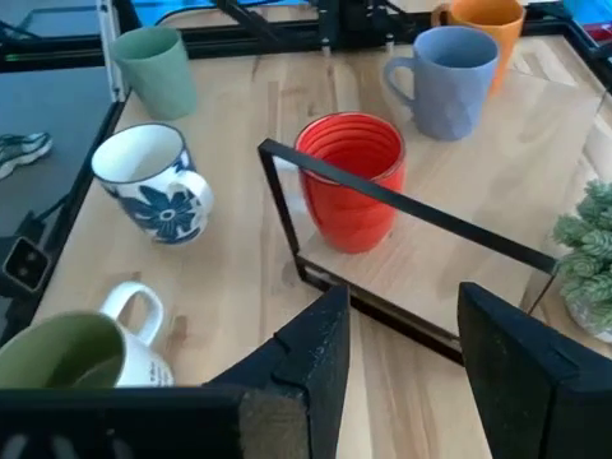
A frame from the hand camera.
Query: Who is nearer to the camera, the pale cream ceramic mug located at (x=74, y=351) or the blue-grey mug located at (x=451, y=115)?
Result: the pale cream ceramic mug
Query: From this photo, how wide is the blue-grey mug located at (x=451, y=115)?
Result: about 11.0 cm
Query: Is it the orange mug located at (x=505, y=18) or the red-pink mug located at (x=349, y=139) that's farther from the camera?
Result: the orange mug
